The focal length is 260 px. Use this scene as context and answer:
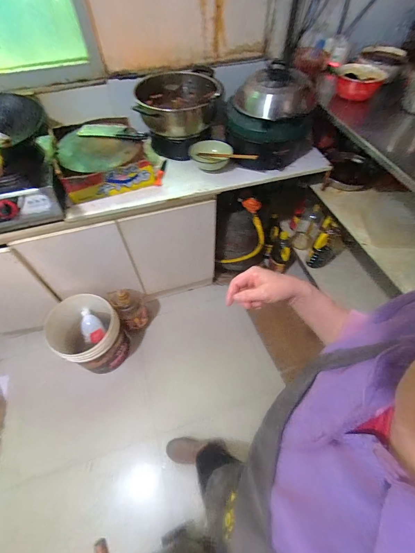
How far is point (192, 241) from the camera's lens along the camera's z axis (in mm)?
1308

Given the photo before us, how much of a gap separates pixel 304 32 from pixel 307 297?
1.213m

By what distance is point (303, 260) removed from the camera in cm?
148.9

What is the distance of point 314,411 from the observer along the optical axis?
0.255 m

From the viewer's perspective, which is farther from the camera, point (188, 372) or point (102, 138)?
point (188, 372)

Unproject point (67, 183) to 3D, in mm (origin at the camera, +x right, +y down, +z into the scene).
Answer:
(-479, -319, 902)

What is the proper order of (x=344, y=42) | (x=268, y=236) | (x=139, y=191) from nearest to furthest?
(x=139, y=191), (x=344, y=42), (x=268, y=236)

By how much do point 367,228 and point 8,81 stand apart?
149.2cm

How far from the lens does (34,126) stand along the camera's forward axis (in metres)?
1.012

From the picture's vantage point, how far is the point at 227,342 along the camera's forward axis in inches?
59.01

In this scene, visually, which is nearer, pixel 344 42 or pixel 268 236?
pixel 344 42

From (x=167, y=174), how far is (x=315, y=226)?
2.805ft

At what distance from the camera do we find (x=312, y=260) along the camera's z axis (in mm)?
1451

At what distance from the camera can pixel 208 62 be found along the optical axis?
1118 millimetres

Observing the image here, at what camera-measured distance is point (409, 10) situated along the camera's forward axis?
3.588 ft

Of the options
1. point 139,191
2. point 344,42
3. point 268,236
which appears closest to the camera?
point 139,191

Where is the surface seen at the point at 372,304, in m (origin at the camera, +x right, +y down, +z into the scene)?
(0.871, 0.146, 1.397)

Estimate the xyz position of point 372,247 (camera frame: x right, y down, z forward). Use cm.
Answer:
(62.0, -10.9, 99.3)

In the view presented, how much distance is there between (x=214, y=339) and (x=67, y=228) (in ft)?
3.082

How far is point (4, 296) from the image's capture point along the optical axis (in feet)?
3.811

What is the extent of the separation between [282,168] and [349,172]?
410mm

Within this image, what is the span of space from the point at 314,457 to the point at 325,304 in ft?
0.931

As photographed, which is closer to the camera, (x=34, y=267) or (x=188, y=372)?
(x=34, y=267)
